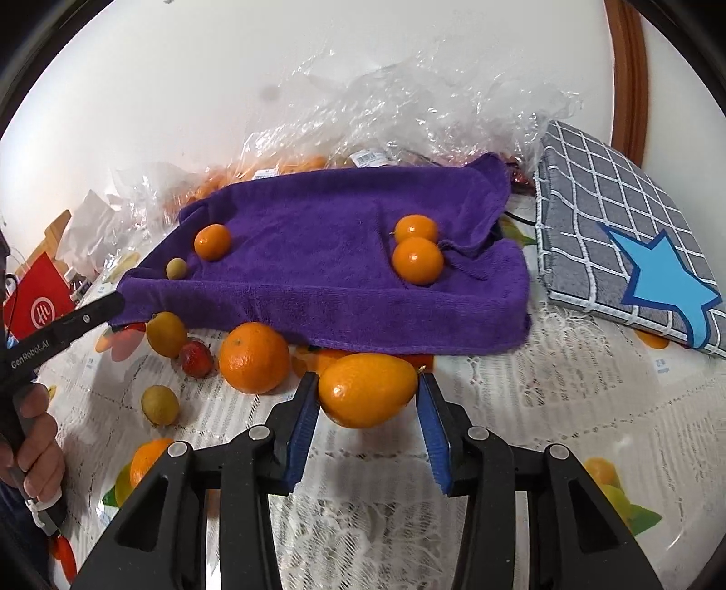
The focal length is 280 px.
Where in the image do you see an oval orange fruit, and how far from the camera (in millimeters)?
(368, 390), 100 millimeters

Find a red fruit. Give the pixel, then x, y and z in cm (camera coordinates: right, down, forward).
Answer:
(196, 359), at (-11.0, 3.2, 15.3)

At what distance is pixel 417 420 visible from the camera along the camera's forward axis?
0.128m

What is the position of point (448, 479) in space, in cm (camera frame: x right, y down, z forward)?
(2.1, 4.5, 6.2)

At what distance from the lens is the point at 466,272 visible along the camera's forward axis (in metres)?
0.184

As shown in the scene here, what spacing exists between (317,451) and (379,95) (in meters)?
0.428

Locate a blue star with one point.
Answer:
[626,245]

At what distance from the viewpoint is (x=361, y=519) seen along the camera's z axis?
0.318 ft

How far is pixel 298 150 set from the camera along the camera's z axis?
362mm

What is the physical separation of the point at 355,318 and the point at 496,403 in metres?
0.087

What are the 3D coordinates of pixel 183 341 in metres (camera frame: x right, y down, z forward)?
(-0.134, 0.024, 0.170)

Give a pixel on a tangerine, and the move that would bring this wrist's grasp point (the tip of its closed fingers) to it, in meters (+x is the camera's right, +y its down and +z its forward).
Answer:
[212, 242], offset (-0.154, -0.102, 0.109)

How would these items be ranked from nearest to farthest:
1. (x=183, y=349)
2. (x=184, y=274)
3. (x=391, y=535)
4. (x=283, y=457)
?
(x=283, y=457), (x=391, y=535), (x=183, y=349), (x=184, y=274)

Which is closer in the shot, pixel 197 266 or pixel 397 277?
pixel 397 277

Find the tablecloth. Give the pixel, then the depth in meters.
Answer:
(567, 409), 0.115 meters

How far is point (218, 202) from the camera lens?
1.006 feet

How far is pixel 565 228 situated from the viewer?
0.646ft

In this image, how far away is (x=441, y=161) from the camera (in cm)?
30.1

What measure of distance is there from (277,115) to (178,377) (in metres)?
0.403

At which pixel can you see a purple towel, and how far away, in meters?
(345, 272), 0.209 meters

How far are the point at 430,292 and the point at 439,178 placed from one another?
0.192m

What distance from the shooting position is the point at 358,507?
101 mm

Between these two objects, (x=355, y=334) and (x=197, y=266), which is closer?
(x=355, y=334)
